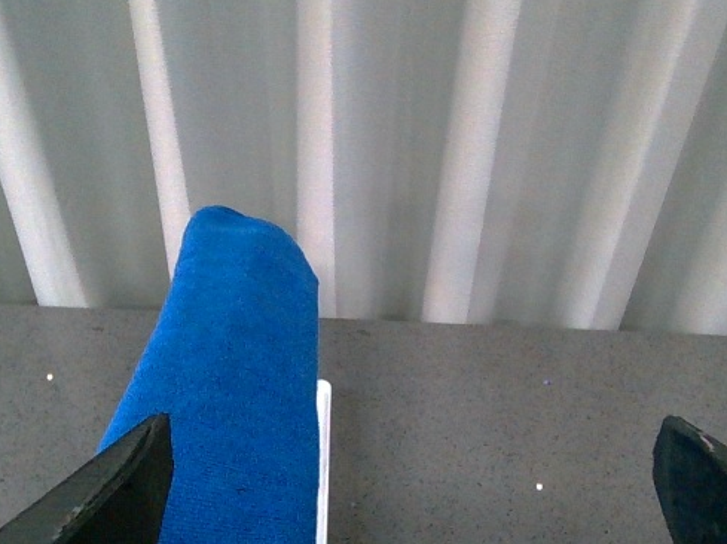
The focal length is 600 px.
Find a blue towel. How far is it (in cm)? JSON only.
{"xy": [228, 361], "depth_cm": 31.1}
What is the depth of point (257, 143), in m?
0.61
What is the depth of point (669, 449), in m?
0.10
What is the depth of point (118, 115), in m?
0.59
